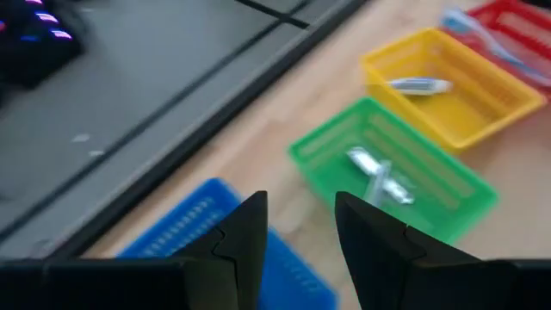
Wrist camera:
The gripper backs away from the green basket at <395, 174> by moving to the left.
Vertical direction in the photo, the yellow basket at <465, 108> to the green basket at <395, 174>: down.
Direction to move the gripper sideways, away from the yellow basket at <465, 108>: left.
